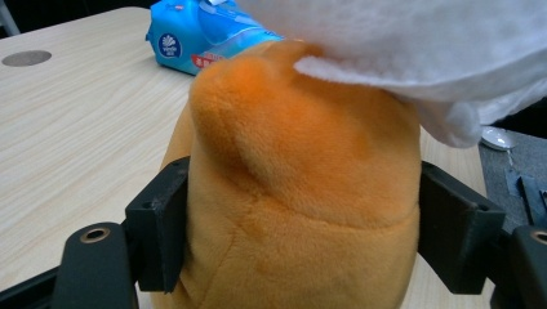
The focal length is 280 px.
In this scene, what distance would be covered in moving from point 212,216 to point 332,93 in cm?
4.1

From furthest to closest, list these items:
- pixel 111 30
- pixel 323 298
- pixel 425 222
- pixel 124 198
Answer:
pixel 111 30 > pixel 124 198 > pixel 425 222 > pixel 323 298

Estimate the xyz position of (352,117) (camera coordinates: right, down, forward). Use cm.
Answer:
(1.8, -0.8, 6.3)

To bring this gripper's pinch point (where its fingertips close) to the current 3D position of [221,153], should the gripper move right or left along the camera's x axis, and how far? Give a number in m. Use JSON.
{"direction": "left", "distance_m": 0.021}

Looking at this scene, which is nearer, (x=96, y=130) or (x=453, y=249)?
(x=453, y=249)

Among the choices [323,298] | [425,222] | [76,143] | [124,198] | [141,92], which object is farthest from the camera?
[141,92]

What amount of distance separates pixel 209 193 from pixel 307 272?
29 mm

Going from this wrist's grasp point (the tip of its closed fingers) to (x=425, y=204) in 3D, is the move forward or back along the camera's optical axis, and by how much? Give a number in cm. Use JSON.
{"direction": "back", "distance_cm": 3.3}

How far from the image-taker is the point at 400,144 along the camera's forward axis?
0.066 metres

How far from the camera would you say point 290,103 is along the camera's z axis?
6.2 centimetres

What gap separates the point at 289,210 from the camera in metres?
0.060

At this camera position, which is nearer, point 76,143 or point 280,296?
point 280,296

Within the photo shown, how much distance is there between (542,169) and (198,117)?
171.1 centimetres

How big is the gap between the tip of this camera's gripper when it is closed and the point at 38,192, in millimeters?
194

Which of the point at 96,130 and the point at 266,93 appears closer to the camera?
the point at 266,93

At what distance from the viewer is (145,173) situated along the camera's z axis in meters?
0.216

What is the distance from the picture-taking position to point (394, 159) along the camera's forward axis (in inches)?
2.57

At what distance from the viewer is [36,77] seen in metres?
0.311

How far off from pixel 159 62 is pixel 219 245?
33.3 centimetres

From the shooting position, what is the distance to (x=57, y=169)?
0.697 ft

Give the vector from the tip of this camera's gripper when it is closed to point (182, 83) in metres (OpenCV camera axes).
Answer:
(-0.115, -0.091, 0.210)

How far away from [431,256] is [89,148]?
252 mm

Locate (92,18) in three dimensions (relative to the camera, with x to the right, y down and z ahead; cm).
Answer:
(-30.7, -23.1, 47.0)

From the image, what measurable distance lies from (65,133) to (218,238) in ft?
0.818

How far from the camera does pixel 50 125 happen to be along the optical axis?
0.251 m

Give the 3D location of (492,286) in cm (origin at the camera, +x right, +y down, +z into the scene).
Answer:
(13.1, 7.9, 16.7)

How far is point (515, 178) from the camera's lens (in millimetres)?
1195
